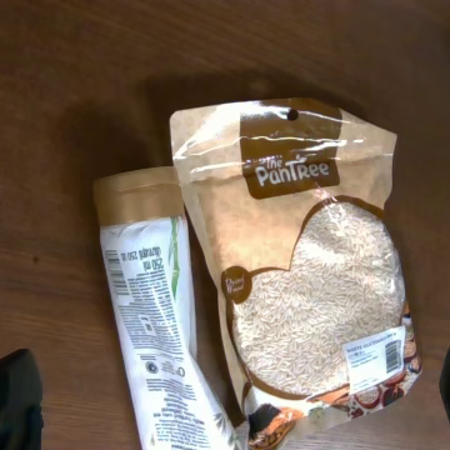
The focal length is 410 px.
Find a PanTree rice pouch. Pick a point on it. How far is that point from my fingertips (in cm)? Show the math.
Where the fingertips would meet: pixel (239, 369), depth ≈ 9.5 cm
PanTree rice pouch: pixel (283, 161), depth ≈ 27.3 cm
Ahead = object depth - fingertip depth = 27.3 - 9.5 = 17.8 cm
Right of the fingertips ≈ 2.8 cm
Down from the fingertips ≈ -7.7 cm
Total distance = sqrt(ahead^2 + right^2 + down^2) = sqrt(17.8^2 + 2.8^2 + (-7.7)^2) = 19.6 cm
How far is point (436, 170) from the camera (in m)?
0.330
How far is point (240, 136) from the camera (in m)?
0.261
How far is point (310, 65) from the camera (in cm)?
29.6
